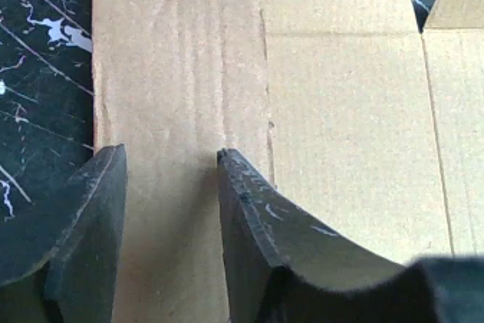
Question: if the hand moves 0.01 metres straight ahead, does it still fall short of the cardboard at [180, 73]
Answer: Yep.

